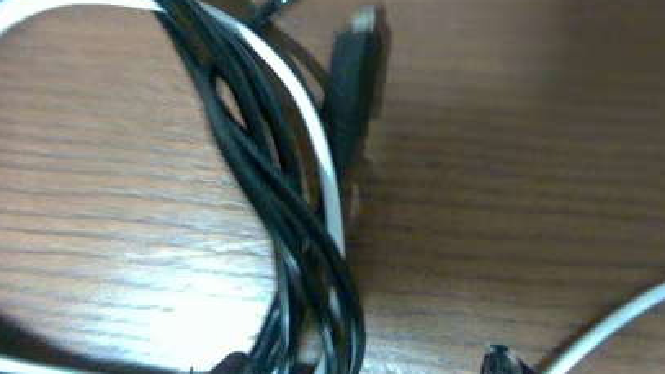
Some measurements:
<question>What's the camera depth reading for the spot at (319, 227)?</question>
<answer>Around 4.8 in.</answer>
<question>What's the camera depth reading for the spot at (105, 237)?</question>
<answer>Around 5.5 in.</answer>
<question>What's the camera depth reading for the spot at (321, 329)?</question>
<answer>Around 4.9 in.</answer>
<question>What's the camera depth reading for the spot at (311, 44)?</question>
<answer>Around 5.3 in.</answer>
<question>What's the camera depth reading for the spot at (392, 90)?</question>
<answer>Around 5.2 in.</answer>
